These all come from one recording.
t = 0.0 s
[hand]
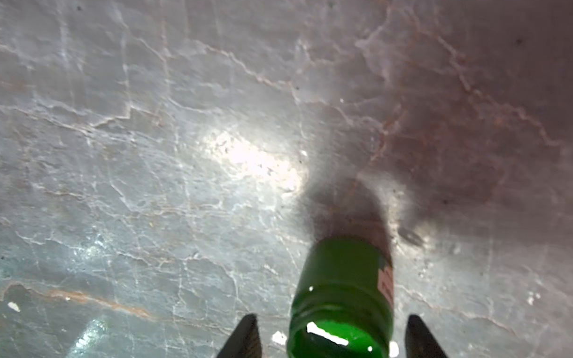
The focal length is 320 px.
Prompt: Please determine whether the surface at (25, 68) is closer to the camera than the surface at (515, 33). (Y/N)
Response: N.

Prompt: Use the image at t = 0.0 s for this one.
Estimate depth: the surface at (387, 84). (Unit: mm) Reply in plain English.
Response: The distance between the lens and the surface at (387, 84) is 87mm.

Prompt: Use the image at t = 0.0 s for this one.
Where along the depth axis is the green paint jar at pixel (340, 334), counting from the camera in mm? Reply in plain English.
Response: The camera is separated from the green paint jar at pixel (340, 334) by 100mm.

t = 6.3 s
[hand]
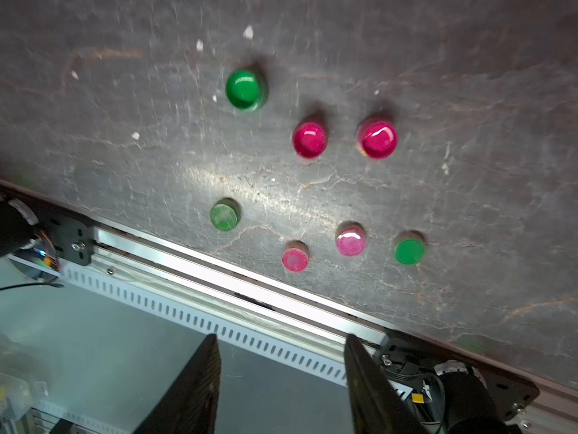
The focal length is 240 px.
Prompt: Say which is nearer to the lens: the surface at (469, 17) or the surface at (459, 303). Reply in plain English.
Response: Of the surface at (459, 303) and the surface at (469, 17), the one nearer the lens is the surface at (469, 17).

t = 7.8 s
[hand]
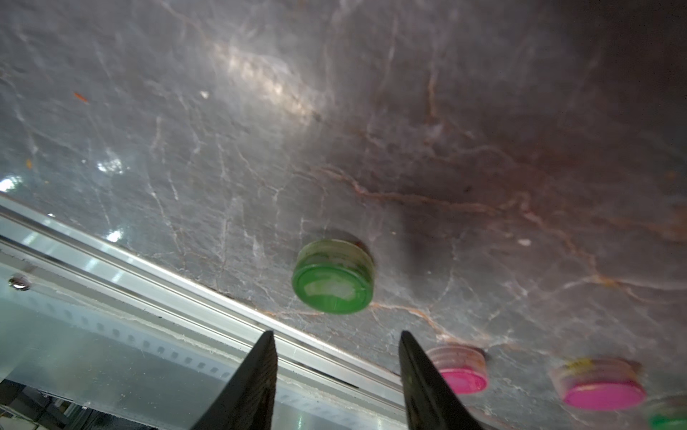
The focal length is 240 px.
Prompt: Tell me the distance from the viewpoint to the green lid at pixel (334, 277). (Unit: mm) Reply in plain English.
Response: The distance from the camera to the green lid at pixel (334, 277) is 92mm.

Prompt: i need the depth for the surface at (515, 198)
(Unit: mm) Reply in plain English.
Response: The distance between the camera and the surface at (515, 198) comes out to 73mm.

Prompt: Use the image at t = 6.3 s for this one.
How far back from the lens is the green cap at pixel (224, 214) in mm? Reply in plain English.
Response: From the lens, the green cap at pixel (224, 214) is about 277mm away.

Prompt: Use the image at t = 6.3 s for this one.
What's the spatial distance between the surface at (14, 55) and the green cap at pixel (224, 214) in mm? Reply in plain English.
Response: Taking depth into account, the surface at (14, 55) and the green cap at pixel (224, 214) are 269mm apart.

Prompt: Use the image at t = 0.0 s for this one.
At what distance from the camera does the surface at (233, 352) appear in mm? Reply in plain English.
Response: Measured from the camera, the surface at (233, 352) is 85mm away.

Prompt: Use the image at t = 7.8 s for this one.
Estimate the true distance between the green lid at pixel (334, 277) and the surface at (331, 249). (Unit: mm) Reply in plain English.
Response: The distance of the green lid at pixel (334, 277) from the surface at (331, 249) is about 10mm.

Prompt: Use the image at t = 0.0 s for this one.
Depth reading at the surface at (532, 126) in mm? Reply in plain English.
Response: The z-distance from the camera to the surface at (532, 126) is 80mm.

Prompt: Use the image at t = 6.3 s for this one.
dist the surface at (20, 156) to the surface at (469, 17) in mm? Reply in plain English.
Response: The estimated distance from the surface at (469, 17) to the surface at (20, 156) is 494mm.

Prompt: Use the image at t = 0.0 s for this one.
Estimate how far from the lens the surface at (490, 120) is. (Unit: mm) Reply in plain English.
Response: The surface at (490, 120) is at a depth of 83mm.

